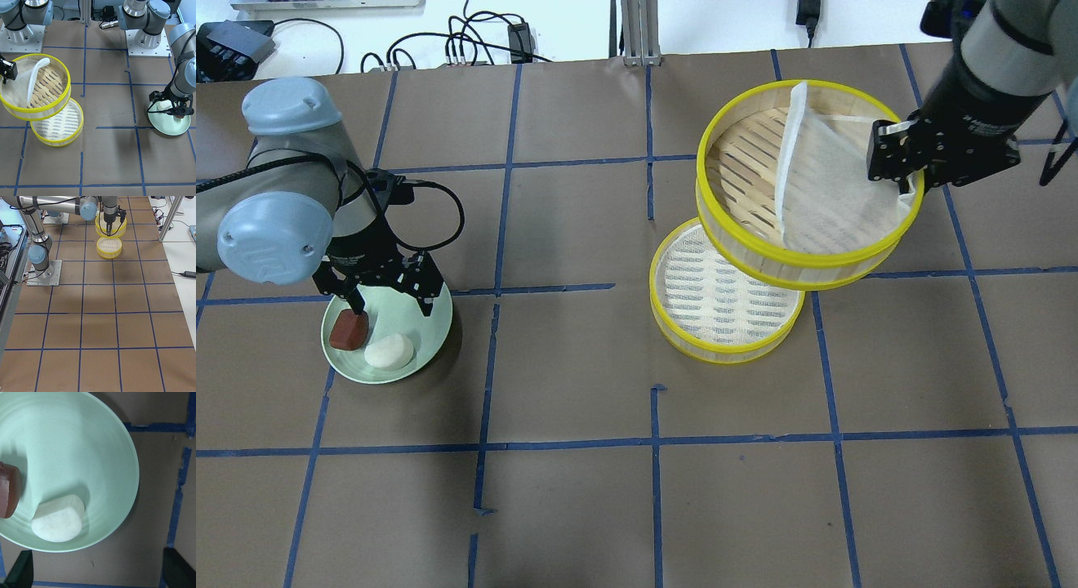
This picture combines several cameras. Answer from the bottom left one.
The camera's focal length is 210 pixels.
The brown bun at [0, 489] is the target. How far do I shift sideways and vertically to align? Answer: left: 0.095 m / up: 0.039 m
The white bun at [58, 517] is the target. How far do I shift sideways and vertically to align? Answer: left: 0.037 m / up: 0.006 m
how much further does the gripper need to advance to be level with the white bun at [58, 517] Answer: 0.073 m
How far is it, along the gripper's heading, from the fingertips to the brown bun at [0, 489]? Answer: 0.066 m
